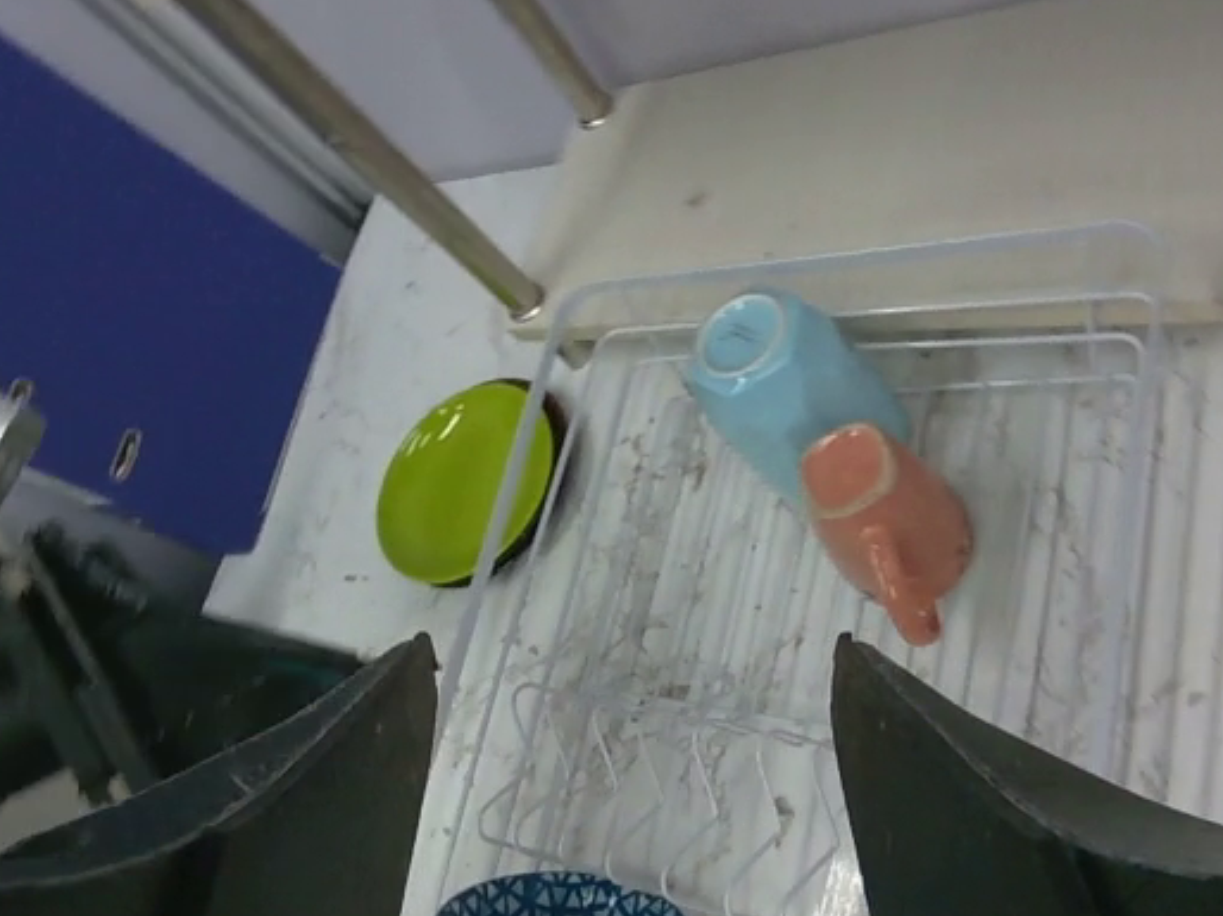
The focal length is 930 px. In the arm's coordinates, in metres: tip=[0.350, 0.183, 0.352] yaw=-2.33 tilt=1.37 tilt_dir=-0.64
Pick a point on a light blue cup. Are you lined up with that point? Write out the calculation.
Light blue cup: at (774, 372)
Where the gripper would land if it went straight down: (1013, 880)
Error right in the image ≈ -0.043 m
Error up in the image ≈ 0.206 m
Image right, in the arm's axes = (cos(yaw), sin(yaw)) = (cos(-2.33), sin(-2.33)) = (-0.688, -0.725)
Image up, in the arm's axes = (-sin(yaw), cos(yaw)) = (0.725, -0.688)
Move = error right × image right + error up × image up = -0.043 × (-0.688, -0.725) + 0.206 × (0.725, -0.688) = (0.179, -0.111) m
Goal = tip + move = (0.350, 0.183) + (0.179, -0.111) = (0.529, 0.072) m
Length of the move = √(0.179² + (-0.111)²) = 0.211 m
Lined up (within 0.02 m)? 0.211 ≥ 0.02, so no
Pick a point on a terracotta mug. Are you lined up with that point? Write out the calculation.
Terracotta mug: at (891, 519)
Where the gripper would land if it went straight down: (1013, 880)
Error right in the image ≈ -0.008 m
Error up in the image ≈ 0.135 m
Image right, in the arm's axes = (cos(yaw), sin(yaw)) = (cos(-2.33), sin(-2.33)) = (-0.688, -0.725)
Image up, in the arm's axes = (-sin(yaw), cos(yaw)) = (0.725, -0.688)
Move = error right × image right + error up × image up = -0.008 × (-0.688, -0.725) + 0.135 × (0.725, -0.688) = (0.103, -0.087) m
Goal = tip + move = (0.350, 0.183) + (0.103, -0.087) = (0.453, 0.096) m
Length of the move = √(0.103² + (-0.087)²) = 0.135 m
Lined up (within 0.02 m)? 0.135 ≥ 0.02, so no
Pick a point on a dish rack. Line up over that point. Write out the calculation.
Dish rack: at (653, 753)
Where the gripper would land if it went straight down: (1013, 880)
Error right in the image ≈ -0.182 m
Error up in the image ≈ 0.080 m
Image right, in the arm's axes = (cos(yaw), sin(yaw)) = (cos(-2.33), sin(-2.33)) = (-0.688, -0.725)
Image up, in the arm's axes = (-sin(yaw), cos(yaw)) = (0.725, -0.688)
Move = error right × image right + error up × image up = -0.182 × (-0.688, -0.725) + 0.080 × (0.725, -0.688) = (0.183, 0.077) m
Goal = tip + move = (0.350, 0.183) + (0.183, 0.077) = (0.533, 0.260) m
Length of the move = √(0.183² + 0.077²) = 0.199 m
Lined up to begin with (within 0.02 m)? 0.199 ≥ 0.02, so no
